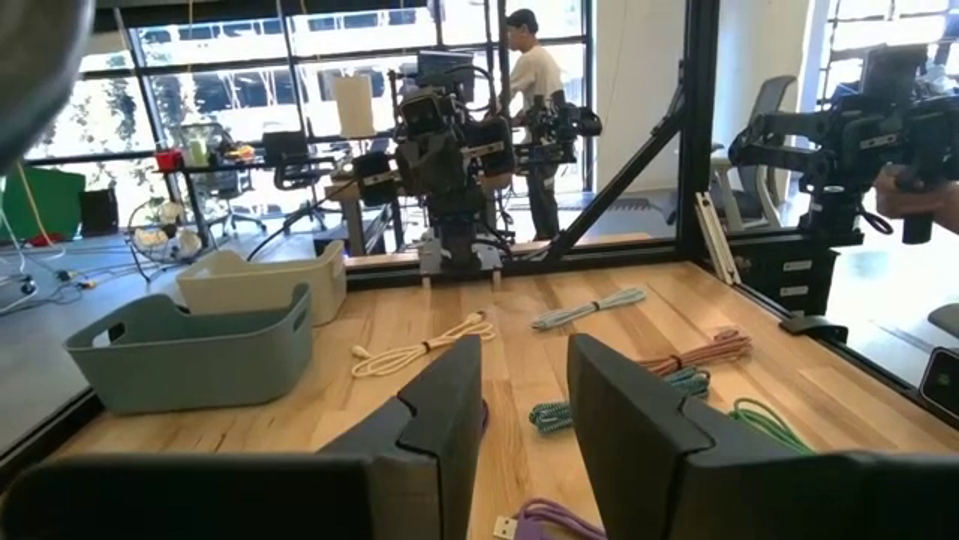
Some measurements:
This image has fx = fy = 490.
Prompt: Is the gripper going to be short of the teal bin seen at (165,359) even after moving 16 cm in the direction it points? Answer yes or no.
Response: yes

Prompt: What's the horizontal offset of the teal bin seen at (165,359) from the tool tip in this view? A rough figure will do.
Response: 29 cm left

